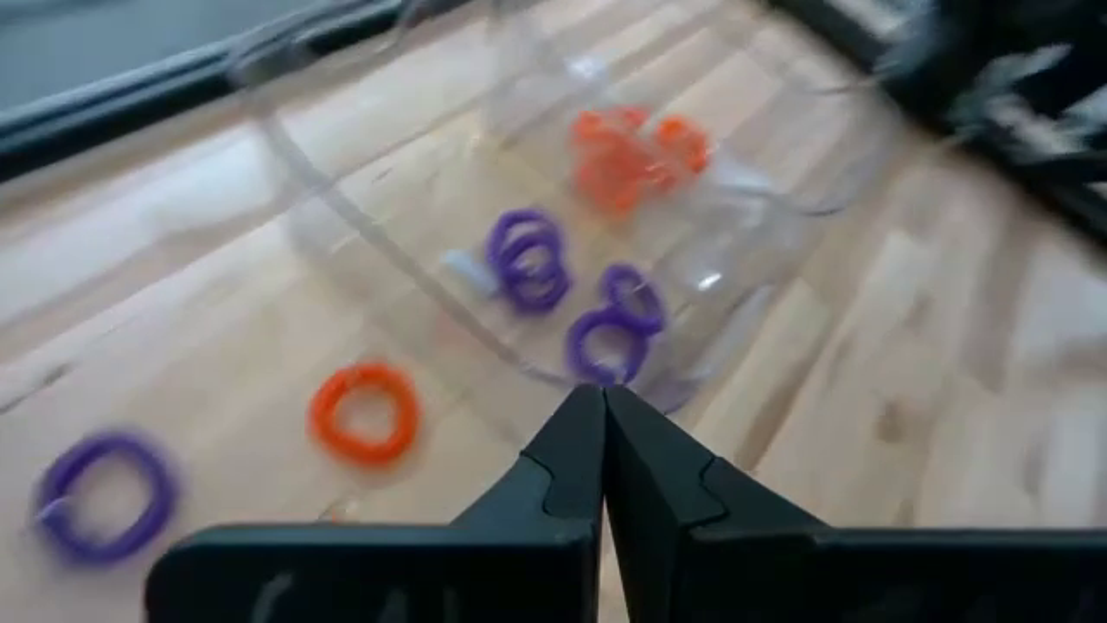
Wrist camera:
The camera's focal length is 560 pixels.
1. Checking: how far is the orange keychain near 367,374 from my camera right now?
About 30.7 centimetres
2. Let's figure out how wide the orange keychain near 367,374 is.
About 5.7 centimetres
3. What is the depth value of the purple spring keychain near 121,443?
About 26.0 centimetres
4. What's the spatial distance between the orange keychain near 367,374 and the purple spring keychain near 121,443?
About 11.4 centimetres
